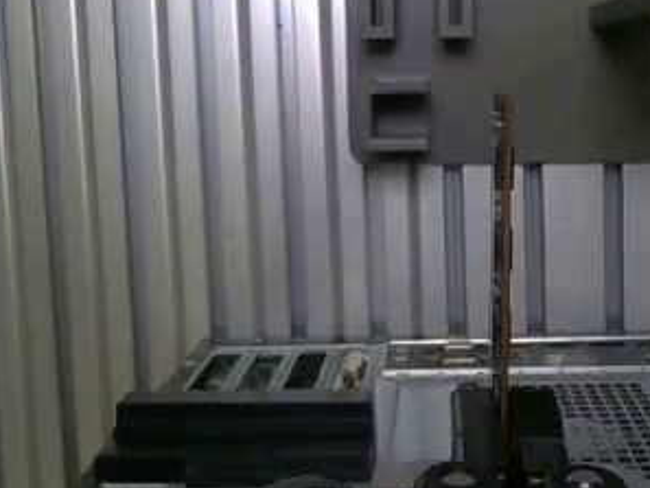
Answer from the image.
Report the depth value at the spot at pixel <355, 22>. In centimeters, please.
~40.2 centimeters.
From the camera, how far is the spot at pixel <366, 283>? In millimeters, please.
~434 millimeters.
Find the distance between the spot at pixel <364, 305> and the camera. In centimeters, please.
~43.7 centimeters.
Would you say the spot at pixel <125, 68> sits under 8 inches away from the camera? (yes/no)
No.
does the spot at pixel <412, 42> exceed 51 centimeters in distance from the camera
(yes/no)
No.
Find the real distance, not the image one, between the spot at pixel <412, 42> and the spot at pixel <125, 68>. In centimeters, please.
~14.1 centimeters.
